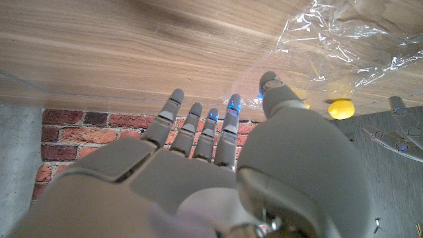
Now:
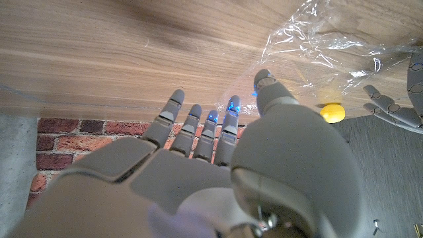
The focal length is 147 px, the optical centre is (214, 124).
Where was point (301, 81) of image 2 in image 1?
[312, 74]
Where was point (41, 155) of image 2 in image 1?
[46, 145]
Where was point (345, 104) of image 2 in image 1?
[355, 100]
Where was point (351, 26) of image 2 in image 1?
[377, 12]
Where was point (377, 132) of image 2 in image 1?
[382, 131]
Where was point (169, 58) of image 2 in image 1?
[178, 46]
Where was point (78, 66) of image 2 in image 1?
[84, 53]
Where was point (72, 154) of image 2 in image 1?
[76, 145]
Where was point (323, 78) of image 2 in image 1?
[337, 72]
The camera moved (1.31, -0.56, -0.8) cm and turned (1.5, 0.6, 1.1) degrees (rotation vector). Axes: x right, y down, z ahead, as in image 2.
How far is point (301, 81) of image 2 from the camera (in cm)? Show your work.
Same point in image 1: (312, 74)
Lens distortion: small, but non-square pixels can throw off triangulation
Estimated depth ≈ 32.9 cm
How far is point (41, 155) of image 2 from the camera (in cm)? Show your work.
Same point in image 1: (46, 145)
Lens distortion: small
Without the rotation = (46, 145) rotated by (-1.5, -0.6, -1.1) degrees = (42, 153)
Shift in y = 153 - 155 = -2 px, too small to triangulate
Estimated depth ≈ 58.2 cm
